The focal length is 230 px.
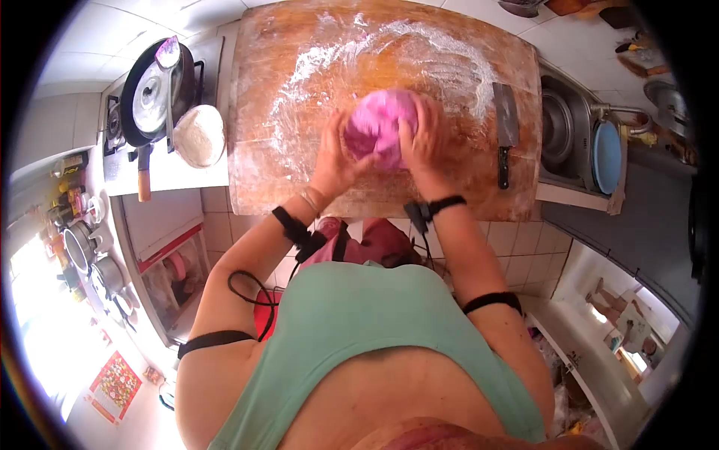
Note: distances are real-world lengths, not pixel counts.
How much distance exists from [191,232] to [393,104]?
155.7 cm

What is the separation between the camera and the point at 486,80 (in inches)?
17.05

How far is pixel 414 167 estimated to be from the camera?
0.440m

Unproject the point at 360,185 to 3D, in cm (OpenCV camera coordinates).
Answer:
(0.6, -9.4, 52.4)

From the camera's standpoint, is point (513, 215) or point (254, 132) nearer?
point (254, 132)

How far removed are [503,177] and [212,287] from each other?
674mm

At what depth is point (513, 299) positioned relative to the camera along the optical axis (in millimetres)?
274

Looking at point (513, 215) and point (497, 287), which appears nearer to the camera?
point (497, 287)

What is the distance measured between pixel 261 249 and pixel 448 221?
331mm

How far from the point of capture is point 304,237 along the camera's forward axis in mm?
416

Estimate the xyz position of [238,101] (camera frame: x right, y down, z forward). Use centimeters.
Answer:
(-29.1, -30.6, 44.7)

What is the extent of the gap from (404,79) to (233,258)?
1.656 ft

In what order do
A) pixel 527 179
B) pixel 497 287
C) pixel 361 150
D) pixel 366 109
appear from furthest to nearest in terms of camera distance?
pixel 527 179 > pixel 361 150 > pixel 366 109 > pixel 497 287

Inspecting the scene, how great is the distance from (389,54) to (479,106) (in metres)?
0.255

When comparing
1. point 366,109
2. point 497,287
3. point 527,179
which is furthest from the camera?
point 527,179

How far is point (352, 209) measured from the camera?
54.9cm

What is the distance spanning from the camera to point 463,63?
42.0 centimetres

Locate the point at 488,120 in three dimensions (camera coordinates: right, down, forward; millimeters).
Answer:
(334, -269, 471)

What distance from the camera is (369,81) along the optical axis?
444 millimetres

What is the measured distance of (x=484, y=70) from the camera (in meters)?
0.423

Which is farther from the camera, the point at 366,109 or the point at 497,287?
the point at 366,109

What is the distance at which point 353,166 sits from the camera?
0.400m

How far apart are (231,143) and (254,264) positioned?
0.333 meters
